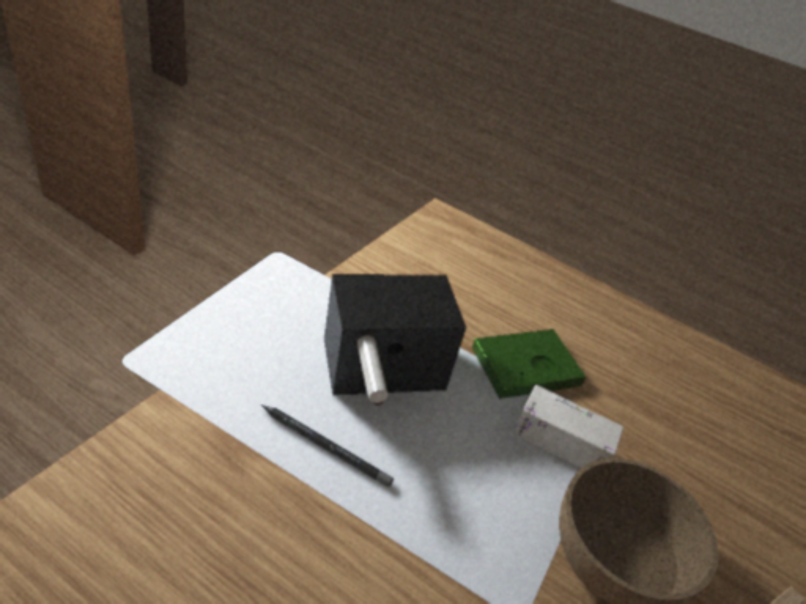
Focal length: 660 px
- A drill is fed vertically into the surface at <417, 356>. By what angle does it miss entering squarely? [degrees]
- 90 deg
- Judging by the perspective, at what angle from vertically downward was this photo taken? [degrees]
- 50 deg
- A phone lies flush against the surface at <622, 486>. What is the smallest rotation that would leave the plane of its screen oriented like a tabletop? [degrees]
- 72 deg
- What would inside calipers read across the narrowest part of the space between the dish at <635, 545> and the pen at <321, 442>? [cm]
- 14.1 cm
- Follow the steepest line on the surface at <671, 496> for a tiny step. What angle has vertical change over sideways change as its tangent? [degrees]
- 83 deg
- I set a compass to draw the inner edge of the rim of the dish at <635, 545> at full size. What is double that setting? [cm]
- 11.6 cm
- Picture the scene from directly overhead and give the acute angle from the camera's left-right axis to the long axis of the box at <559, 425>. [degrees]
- 27 deg
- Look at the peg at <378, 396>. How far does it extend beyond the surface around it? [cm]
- 6.4 cm
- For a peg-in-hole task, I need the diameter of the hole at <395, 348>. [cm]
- 1.6 cm
